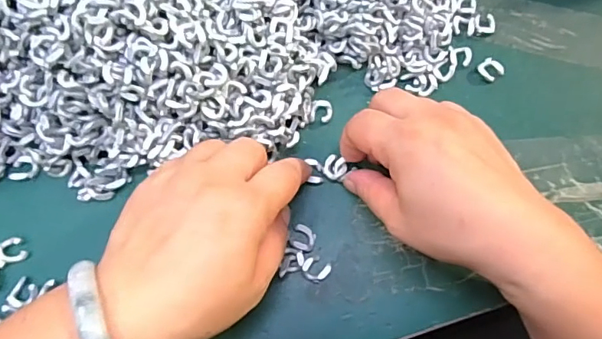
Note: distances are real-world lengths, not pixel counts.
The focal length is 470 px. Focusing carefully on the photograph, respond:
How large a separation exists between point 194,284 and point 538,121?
23.8 centimetres

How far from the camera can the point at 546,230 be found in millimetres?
210

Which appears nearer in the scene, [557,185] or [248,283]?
[248,283]

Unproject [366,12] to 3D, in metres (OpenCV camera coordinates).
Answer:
(0.043, -0.103, 0.307)

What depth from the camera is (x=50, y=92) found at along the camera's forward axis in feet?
0.91

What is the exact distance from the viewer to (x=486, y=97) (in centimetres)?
30.9

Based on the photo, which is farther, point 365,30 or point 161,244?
point 365,30

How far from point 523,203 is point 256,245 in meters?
0.13

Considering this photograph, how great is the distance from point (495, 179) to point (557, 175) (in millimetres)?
102

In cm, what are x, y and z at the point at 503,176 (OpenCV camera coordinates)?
(9.8, 0.3, 22.3)

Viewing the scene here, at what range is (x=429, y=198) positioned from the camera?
21.9 centimetres

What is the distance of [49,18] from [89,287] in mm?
152

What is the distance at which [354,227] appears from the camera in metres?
0.29

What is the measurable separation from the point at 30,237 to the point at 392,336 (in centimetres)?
22.1

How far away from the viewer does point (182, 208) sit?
22.1 cm

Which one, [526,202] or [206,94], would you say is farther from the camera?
[206,94]

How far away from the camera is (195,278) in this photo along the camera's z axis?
20.8 centimetres

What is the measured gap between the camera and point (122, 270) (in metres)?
0.21

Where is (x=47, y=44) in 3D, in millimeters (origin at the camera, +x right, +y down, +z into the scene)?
(-137, -68, 266)

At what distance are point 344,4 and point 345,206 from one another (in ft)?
0.43

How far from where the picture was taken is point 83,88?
270 millimetres
